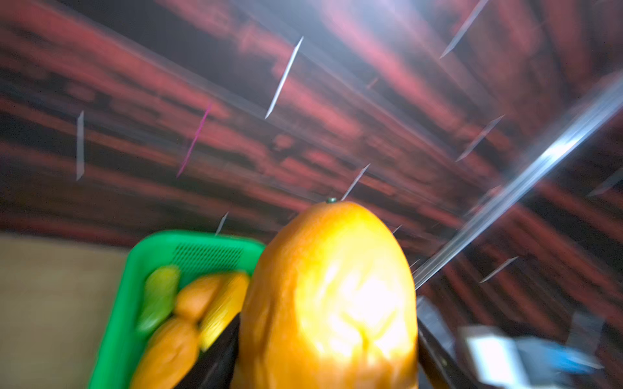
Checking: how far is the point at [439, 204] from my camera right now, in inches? That's 25in.
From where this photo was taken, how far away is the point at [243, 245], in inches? That's 19in.
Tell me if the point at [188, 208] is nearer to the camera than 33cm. No
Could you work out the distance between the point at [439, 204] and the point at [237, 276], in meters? 0.56m
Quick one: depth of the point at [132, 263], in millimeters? Maybe 352mm.
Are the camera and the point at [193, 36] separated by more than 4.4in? Yes
